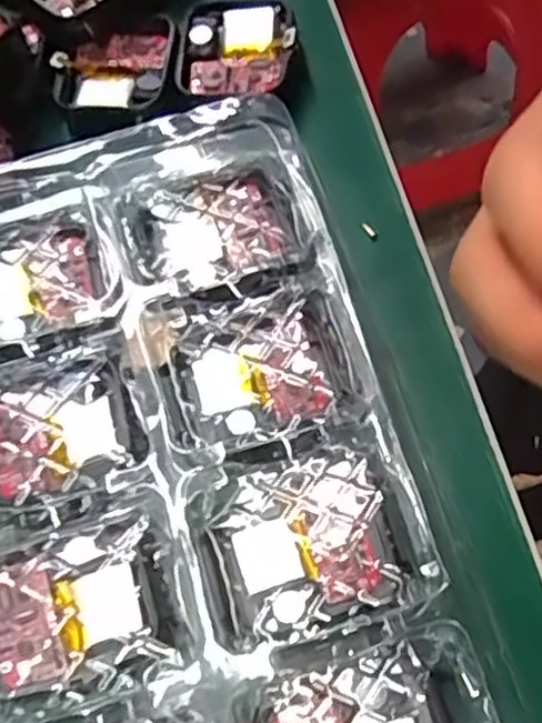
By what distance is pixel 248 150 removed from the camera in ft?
0.760

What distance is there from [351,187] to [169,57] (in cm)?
7.3

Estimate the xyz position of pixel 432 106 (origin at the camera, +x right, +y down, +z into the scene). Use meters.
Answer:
(0.268, -0.397, 1.257)

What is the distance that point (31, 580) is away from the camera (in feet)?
0.592

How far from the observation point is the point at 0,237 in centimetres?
23.0

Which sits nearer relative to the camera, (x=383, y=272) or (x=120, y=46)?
(x=383, y=272)

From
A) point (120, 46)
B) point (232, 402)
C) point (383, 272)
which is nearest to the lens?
point (232, 402)

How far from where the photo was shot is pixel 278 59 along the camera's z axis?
25.8 cm

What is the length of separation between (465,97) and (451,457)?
3.856 feet

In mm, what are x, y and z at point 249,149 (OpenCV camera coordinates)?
(-5, -59, 232)

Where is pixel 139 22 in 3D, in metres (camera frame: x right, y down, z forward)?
(-0.042, -0.110, 0.276)

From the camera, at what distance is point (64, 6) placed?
26.9 cm

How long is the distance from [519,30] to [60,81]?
2.574 ft

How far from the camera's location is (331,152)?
254mm

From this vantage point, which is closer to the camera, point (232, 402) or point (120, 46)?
point (232, 402)

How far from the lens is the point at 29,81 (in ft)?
0.874

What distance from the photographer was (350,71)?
0.269 m

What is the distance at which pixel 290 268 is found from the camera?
0.696 ft

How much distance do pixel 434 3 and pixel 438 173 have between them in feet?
0.684

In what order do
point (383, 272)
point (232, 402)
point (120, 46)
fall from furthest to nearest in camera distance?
point (120, 46)
point (383, 272)
point (232, 402)
